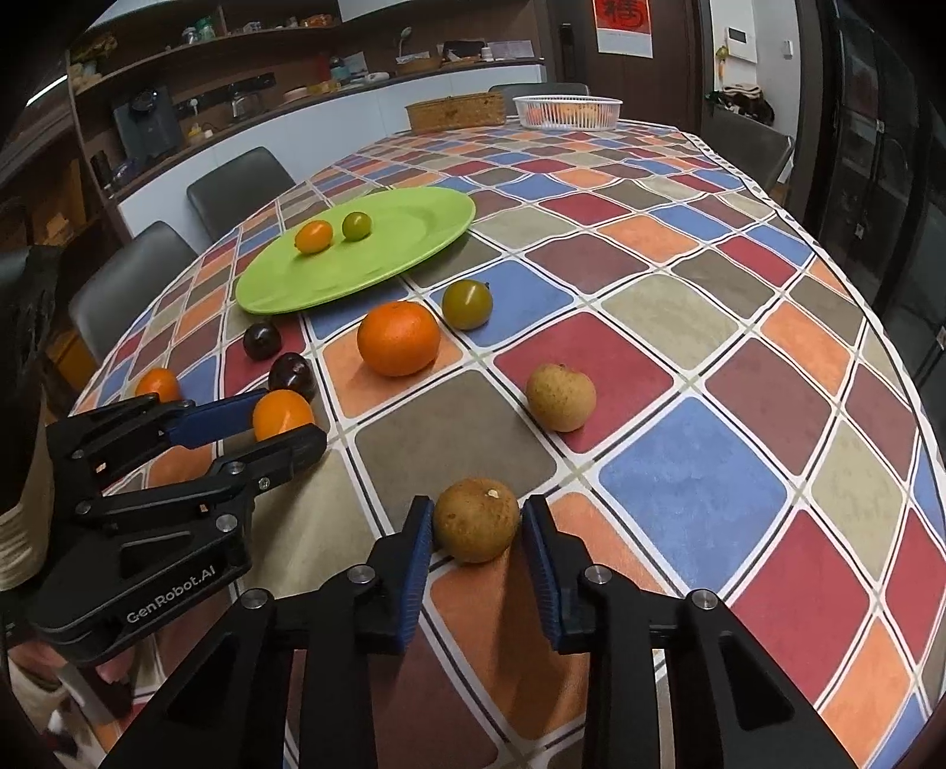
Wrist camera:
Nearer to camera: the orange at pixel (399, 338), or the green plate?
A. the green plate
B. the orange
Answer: B.
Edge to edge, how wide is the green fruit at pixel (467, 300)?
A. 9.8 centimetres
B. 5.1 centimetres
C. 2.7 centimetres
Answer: C.
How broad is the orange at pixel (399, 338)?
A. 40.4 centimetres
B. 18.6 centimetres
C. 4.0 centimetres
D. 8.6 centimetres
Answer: C.
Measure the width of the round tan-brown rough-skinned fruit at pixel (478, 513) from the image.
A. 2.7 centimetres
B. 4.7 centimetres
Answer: A.
